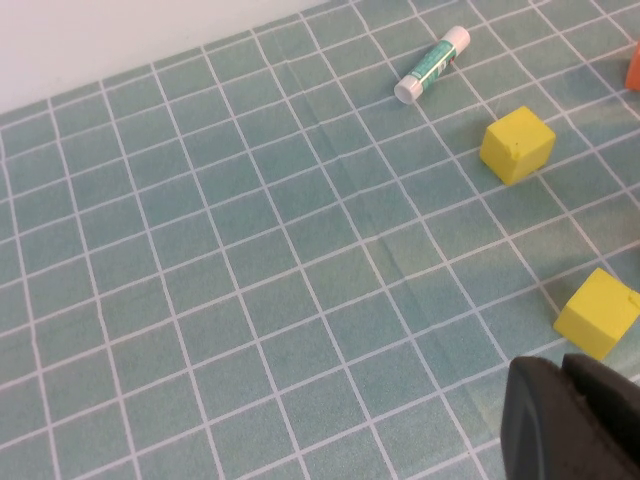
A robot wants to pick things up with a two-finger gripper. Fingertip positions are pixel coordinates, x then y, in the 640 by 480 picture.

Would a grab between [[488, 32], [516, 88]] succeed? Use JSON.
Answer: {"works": false, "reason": "misses"}

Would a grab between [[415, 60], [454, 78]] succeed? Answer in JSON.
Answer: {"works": true}

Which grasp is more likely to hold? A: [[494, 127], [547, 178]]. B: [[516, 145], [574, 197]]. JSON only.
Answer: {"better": "A", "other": "finger_hits_object"}

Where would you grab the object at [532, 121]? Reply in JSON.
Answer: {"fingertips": [[478, 129], [553, 183]]}

